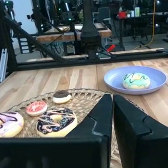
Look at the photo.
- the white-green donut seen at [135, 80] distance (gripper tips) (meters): 0.395
